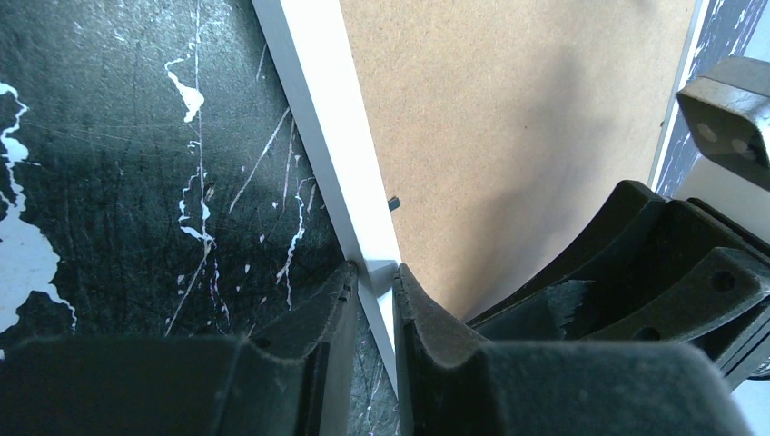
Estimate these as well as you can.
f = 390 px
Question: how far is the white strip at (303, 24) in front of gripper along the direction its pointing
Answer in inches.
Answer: 0.6 inches.

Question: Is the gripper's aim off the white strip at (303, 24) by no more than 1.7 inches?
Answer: No.

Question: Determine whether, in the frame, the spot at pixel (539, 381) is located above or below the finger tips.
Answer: Below.

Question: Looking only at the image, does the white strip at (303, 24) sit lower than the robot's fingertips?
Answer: No.

